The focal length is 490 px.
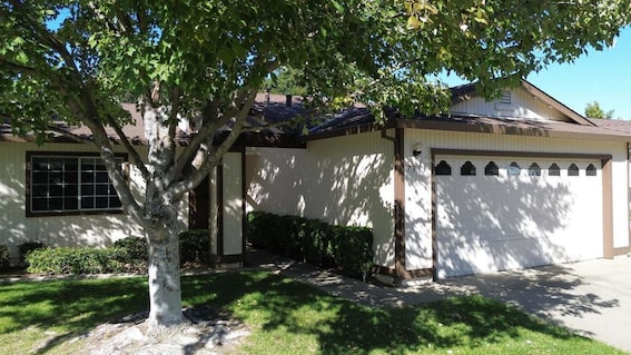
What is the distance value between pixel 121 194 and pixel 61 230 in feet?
20.0

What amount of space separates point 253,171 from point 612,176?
10.0 m

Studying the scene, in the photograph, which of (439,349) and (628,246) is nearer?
(439,349)

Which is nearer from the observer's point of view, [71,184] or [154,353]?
[154,353]

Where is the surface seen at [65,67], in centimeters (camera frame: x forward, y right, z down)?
(550, -282, -124)

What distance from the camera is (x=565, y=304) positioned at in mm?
7820

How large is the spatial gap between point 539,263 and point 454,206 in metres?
2.88

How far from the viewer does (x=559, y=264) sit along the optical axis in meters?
11.4

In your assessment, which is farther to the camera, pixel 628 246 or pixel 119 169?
pixel 628 246

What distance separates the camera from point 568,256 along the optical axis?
38.1 ft

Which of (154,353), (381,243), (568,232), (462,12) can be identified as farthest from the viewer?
(568,232)

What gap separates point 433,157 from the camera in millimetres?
9500

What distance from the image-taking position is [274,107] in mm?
14405

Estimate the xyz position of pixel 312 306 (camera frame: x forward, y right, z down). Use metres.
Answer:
(7.34, -0.05, 1.92)

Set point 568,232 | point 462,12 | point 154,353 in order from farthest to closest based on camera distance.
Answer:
point 568,232 → point 154,353 → point 462,12

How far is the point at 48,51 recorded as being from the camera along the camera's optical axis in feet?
16.9

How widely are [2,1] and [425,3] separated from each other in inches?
195

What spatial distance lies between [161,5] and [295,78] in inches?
132

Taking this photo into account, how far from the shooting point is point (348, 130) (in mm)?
10020

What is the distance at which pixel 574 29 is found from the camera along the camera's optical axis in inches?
213

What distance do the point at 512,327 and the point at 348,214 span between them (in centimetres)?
479

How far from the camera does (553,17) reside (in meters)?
4.81

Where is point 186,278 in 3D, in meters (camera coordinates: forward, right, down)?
(9.36, -2.46, 1.92)
